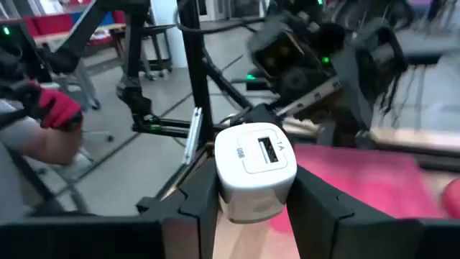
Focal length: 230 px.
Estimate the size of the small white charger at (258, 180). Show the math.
Actual size ≈ 4.1 cm
Edge pixels: (248, 123), (265, 219)
Size in the image = √((265 − 248)² + (219 − 123)²) = 97 px
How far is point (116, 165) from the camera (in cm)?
208.4
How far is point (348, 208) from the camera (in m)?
0.062
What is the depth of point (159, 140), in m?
2.397
